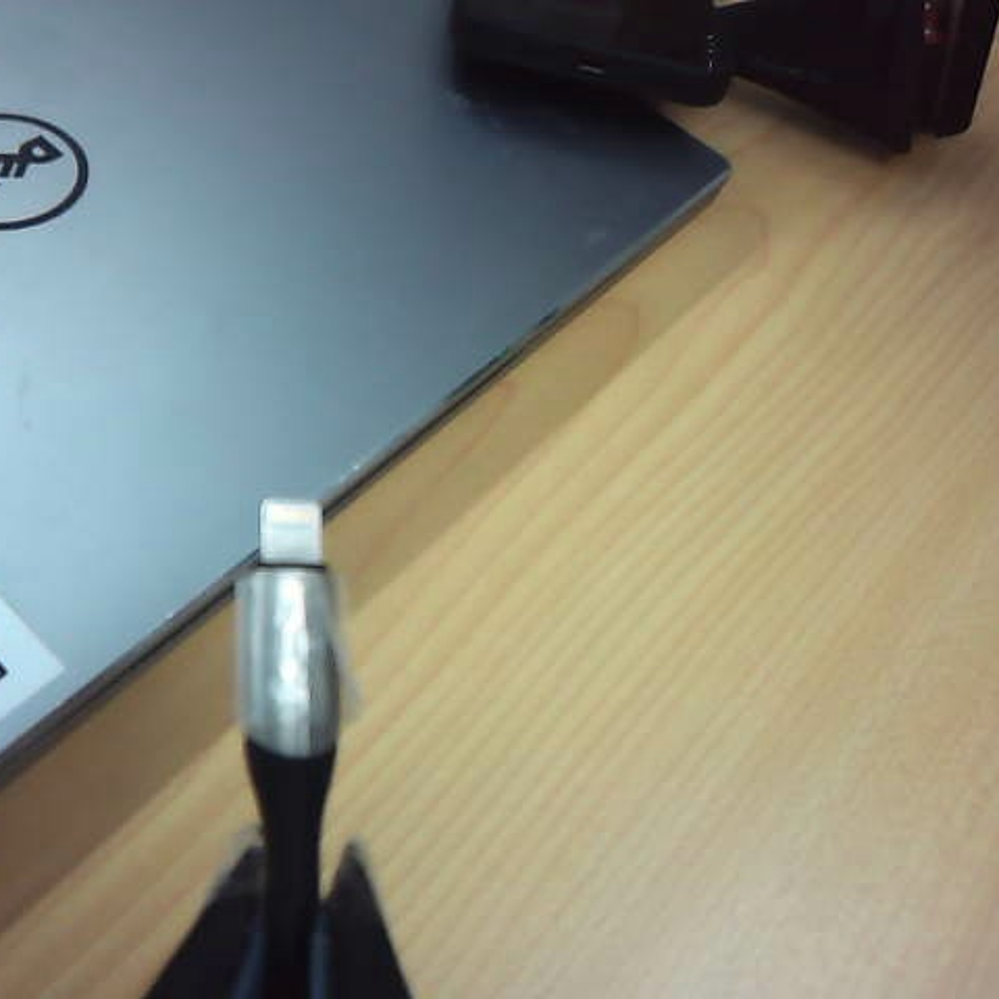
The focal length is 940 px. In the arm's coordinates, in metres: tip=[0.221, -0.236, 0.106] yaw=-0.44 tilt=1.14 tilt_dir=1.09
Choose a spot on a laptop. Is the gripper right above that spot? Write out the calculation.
Laptop: at (78, 279)
Going straight down, the gripper lands at: (297, 880)
Gap right in the image ~ -0.059 m
Gap up in the image ~ 0.136 m
Image right, in the arm's axes = (cos(yaw), sin(yaw)) = (cos(-0.44), sin(-0.44)) = (0.905, -0.426)
Image up, in the arm's axes = (-sin(yaw), cos(yaw)) = (0.426, 0.905)
Move = gap right * image right + gap up * image up = -0.059 * (0.905, -0.426) + 0.136 * (0.426, 0.905) = (0.005, 0.148) m
Target = tip + move = (0.221, -0.236) + (0.005, 0.148) = (0.226, -0.088) m
Distance to move = sqrt(0.005**2 + 0.148**2) = 0.148 m
Lined up (within 0.02 m)? 0.148 >= 0.02, so no
